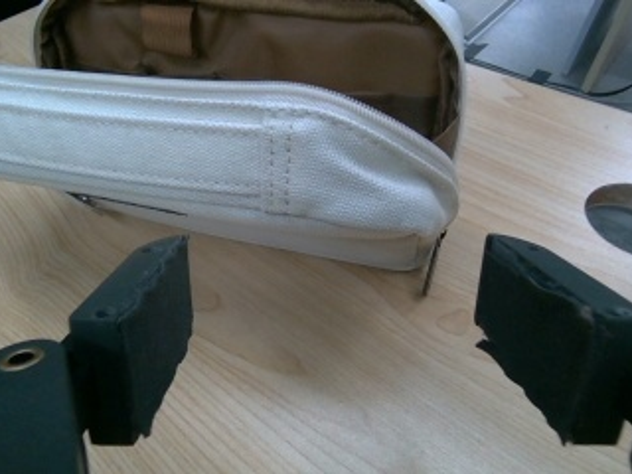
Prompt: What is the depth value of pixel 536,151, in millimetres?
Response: Its depth is about 253 mm.

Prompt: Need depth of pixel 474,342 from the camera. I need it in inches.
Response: I'd say 7.2 in.

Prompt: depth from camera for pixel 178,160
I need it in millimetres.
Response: 128 mm or so.

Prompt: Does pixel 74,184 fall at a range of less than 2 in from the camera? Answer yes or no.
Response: no

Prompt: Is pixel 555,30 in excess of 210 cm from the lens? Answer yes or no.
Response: no

